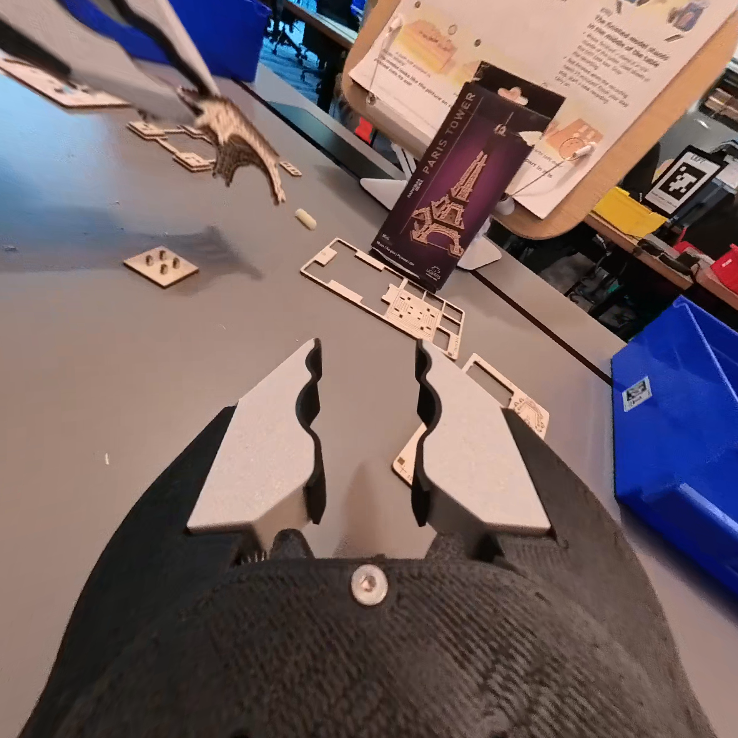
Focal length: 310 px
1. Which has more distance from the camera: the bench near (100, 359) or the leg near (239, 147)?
The leg.
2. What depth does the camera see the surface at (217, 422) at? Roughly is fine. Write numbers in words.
Eighty-six millimetres.
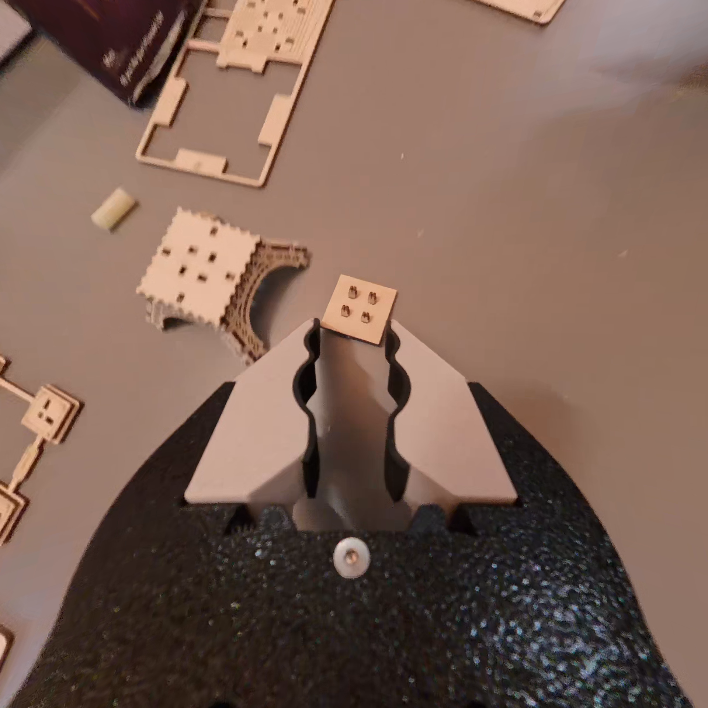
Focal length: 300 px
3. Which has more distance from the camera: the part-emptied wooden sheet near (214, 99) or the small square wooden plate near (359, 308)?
The part-emptied wooden sheet.
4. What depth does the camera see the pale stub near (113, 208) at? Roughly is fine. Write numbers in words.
One hundred seventy-nine millimetres.
